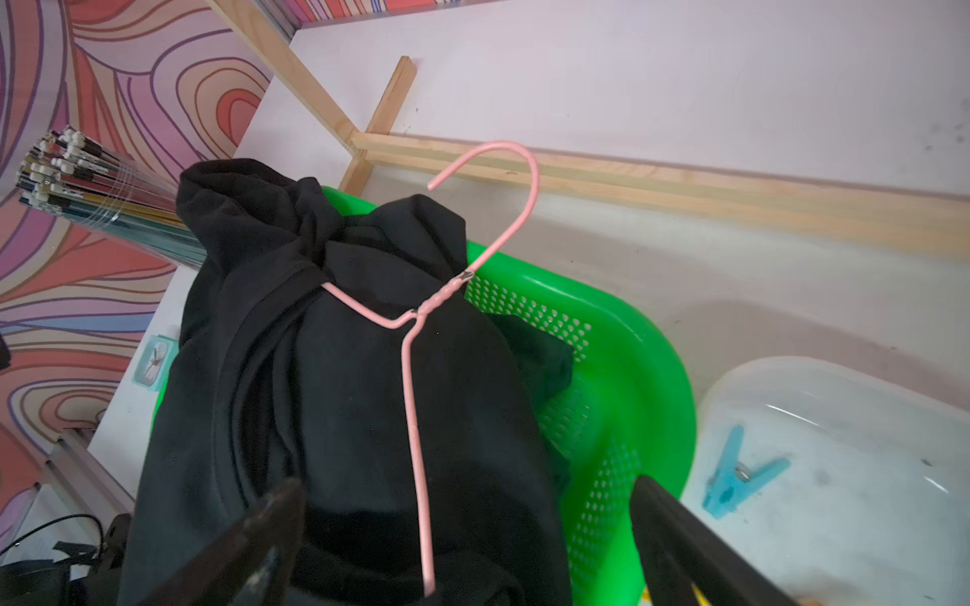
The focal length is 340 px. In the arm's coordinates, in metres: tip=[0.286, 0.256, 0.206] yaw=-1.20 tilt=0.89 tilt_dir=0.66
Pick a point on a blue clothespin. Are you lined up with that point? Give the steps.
Blue clothespin: pixel (735, 485)
Spot straight below the gripper: (538, 470)
Offset right in the image ≈ 0.118 m
Offset up in the image ≈ -0.008 m
Image right, in the arm's axes = (cos(yaw), sin(yaw)) = (cos(-1.20), sin(-1.20)) = (0.362, -0.932)
Image up, in the arm's axes = (-sin(yaw), cos(yaw)) = (0.932, 0.362)
Move = offset right * image right + offset up * image up = 0.118 * (0.362, -0.932) + (-0.008) * (0.932, 0.362) = (0.035, -0.113) m
Goal = tip + move = (0.286, 0.256) + (0.035, -0.113) = (0.321, 0.143) m
Length of the move = sqrt(0.035^2 + (-0.113)^2) = 0.118 m
Lined up (within 0.02 m)? 0.118 >= 0.02, so no
